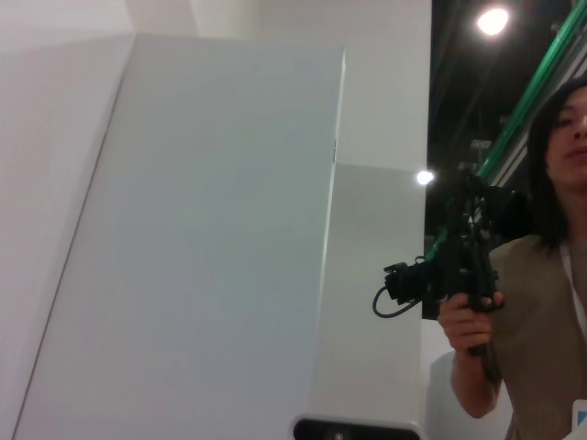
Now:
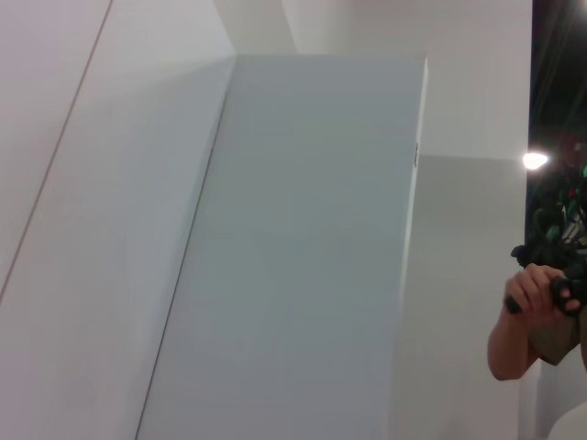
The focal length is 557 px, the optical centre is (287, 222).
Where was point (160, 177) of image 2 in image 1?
[40, 159]
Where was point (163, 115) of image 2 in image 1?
[46, 86]
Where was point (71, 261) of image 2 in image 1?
out of view
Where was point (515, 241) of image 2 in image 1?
[415, 250]
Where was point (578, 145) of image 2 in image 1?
[461, 164]
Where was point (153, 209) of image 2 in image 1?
[30, 197]
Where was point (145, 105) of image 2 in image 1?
[23, 70]
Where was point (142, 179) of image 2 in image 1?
[16, 159]
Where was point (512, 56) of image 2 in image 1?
[412, 70]
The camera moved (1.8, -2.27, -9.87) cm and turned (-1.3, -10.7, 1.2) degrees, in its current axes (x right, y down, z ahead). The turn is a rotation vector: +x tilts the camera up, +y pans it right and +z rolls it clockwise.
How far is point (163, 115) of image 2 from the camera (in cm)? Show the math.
In image 1: (46, 86)
Lens distortion: small
With the camera's turn undone = (46, 86) rotated by (1.3, 10.7, -1.2) degrees = (158, 85)
Parallax in y = 85 − 115 = -30 px
Pixels from centre = 85 − 222 = -137 px
Depth = (focal length × move down − pixels from centre × move ahead) ÷ parallax = (557 × (-2.27) − (-137) × (-9.87)) ÷ (-30) = (-1264.39 − 1352.19) ÷ (-30) = -2616.58 ÷ (-30) = 87.2 cm
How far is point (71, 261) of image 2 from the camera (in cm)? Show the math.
In image 1: out of view, so can't triangulate
Estimated depth ≈ 68.3 cm
